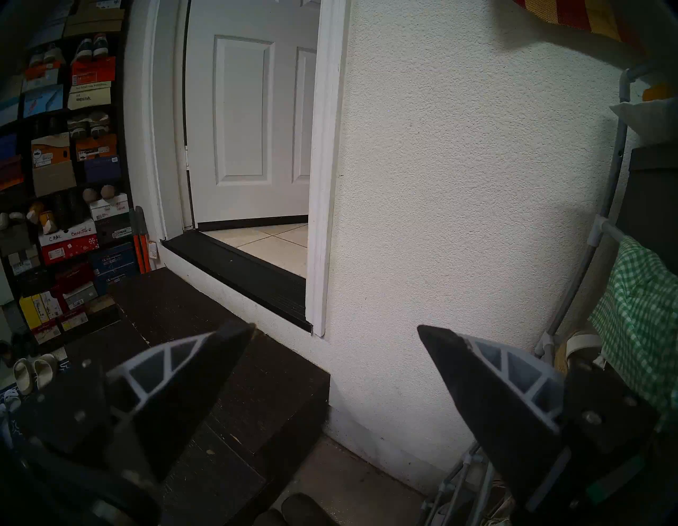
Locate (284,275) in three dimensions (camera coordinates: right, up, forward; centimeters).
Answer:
(-17.3, -4.5, 84.0)

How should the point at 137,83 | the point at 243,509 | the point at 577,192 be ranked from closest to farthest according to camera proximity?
the point at 577,192
the point at 243,509
the point at 137,83

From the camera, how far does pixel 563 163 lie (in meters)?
0.285

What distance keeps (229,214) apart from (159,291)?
0.448 m

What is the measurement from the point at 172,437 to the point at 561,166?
44.4 centimetres

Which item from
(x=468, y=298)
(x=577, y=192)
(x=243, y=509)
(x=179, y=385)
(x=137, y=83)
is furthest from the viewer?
(x=137, y=83)

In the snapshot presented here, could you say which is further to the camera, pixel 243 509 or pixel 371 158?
pixel 243 509

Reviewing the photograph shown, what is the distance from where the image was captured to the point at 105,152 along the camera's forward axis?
0.986 meters

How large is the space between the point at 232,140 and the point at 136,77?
47.4 cm

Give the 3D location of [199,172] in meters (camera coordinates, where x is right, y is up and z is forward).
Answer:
(-0.582, 0.378, 1.037)

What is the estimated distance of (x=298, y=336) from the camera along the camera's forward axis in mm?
713

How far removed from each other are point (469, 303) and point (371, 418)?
1.460 ft

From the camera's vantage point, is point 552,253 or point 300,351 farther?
point 300,351

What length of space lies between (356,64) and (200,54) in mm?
859

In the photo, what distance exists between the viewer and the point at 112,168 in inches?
40.82

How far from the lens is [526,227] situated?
337 mm

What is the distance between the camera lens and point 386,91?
386 millimetres

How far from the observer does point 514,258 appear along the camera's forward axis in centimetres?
35.8

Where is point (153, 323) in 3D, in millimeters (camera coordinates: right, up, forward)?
(-614, -206, 794)

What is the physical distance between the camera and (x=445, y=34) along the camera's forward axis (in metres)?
0.311

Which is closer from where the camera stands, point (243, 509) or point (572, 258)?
point (572, 258)

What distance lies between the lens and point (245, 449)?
19.26 inches

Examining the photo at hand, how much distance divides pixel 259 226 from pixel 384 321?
3.041 feet
